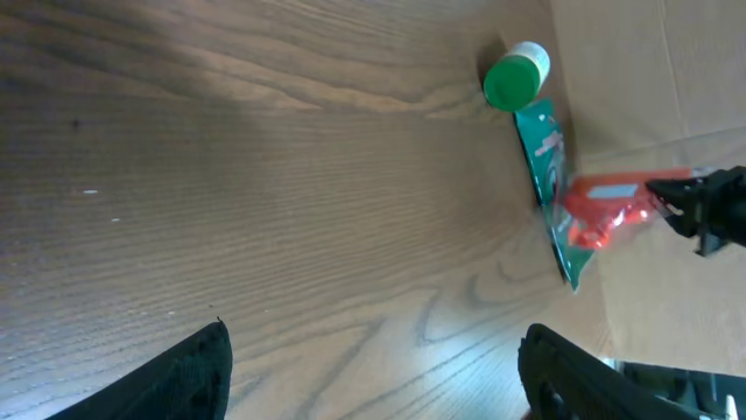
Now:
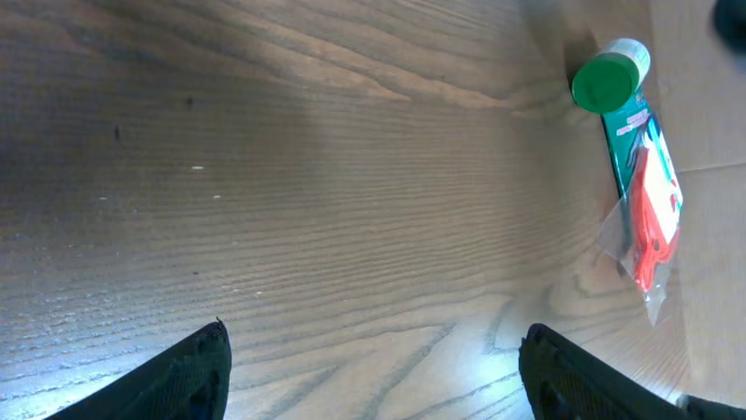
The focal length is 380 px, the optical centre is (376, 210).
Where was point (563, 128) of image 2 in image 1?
[477, 127]
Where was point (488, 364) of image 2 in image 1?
[419, 356]
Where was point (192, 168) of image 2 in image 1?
[84, 193]
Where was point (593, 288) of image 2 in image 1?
[517, 274]
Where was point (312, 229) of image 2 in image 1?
[225, 243]
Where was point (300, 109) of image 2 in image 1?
[203, 125]
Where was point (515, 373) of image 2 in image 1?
[447, 361]
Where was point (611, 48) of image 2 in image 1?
[516, 51]
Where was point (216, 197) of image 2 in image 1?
[114, 221]
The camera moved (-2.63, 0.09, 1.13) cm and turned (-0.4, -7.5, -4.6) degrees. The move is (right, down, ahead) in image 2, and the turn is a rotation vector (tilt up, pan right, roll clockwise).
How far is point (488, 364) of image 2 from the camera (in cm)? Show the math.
In image 1: (419, 356)
Lens distortion: small
Without the rotation = (419, 356) rotated by (0.4, 7.5, 4.6) degrees = (458, 361)
Disparity in x = 458 - 488 = -30 px
Pixels from centre = 458 - 376 = 82 px
Depth = (focal length × move right - pixels from centre × move ahead) / disparity = (380 × (-2.63) - 82 × 1.13) / (-30) = (-999.4 - 92.66) / (-30) = -1092.06 / (-30) = 36.4 cm
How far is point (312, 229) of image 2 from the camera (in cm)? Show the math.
In image 1: (225, 243)
Lens distortion: small
Without the rotation = (225, 243) rotated by (0.4, 7.5, 4.6) degrees = (278, 229)
Disparity in x = 278 - 312 = -34 px
Pixels from centre = 278 - 376 = -98 px
Depth = (focal length × move right - pixels from centre × move ahead) / disparity = (380 × (-2.63) - (-98) × 1.13) / (-34) = (-999.4 - (-110.74)) / (-34) = -888.66 / (-34) = 26.1 cm
